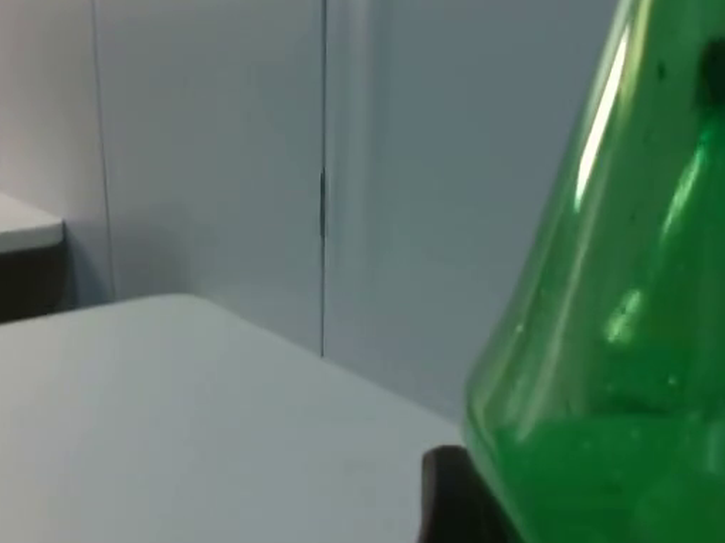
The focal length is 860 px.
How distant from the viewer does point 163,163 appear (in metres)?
0.804

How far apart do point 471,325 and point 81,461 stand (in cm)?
23.9

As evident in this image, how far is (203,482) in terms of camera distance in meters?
0.466

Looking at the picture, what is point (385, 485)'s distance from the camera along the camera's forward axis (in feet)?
1.540

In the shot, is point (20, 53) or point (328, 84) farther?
point (20, 53)

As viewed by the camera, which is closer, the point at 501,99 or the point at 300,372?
the point at 501,99

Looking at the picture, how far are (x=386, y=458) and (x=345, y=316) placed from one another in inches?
5.66

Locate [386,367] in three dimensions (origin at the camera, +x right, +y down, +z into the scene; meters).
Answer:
(0.017, 0.066, 0.593)

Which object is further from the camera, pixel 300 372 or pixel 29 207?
pixel 29 207

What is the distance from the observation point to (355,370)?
62.0 centimetres

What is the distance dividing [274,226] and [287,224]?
0.018 meters

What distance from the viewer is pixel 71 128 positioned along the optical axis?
0.969 meters

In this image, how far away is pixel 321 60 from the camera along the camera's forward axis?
59.3 cm

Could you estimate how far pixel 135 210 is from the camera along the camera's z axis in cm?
87.1

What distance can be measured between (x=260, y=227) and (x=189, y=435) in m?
0.218

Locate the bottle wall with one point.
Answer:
(643,374)

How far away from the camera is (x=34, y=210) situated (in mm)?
1091

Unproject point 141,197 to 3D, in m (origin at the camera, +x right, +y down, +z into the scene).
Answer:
(-0.220, -0.074, 0.854)
